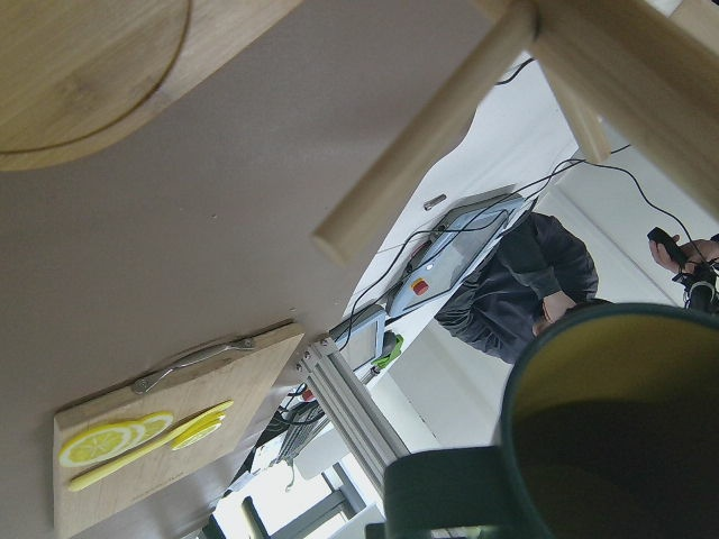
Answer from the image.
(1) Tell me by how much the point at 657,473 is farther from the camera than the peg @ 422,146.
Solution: It's 46 mm deeper.
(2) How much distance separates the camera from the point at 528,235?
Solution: About 1398 mm.
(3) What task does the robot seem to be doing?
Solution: Probably hanging a mug on a wooden rack
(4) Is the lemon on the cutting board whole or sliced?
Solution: Sliced
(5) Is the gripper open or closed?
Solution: The gripper's fingers can't be seen in this photo, so it isn't possible to tell.
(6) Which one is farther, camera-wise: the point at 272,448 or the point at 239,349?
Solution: The more distant is the point at 272,448.
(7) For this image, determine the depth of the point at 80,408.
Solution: The camera is 412 mm from the point at 80,408.
